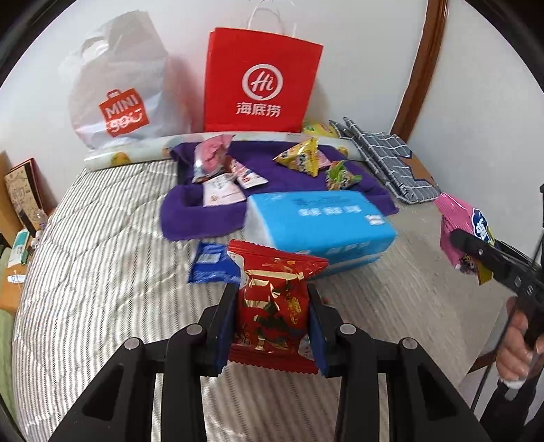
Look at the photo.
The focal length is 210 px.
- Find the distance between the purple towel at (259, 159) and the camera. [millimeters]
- Approx. 401 millimeters
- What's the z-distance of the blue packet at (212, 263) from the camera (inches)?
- Approx. 7.7 inches
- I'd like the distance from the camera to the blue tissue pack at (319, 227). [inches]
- Approx. 7.6 inches
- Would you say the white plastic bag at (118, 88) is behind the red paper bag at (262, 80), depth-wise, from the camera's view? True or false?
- False
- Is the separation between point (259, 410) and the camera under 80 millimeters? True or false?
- False
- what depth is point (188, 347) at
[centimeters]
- Approx. 6.1 centimeters
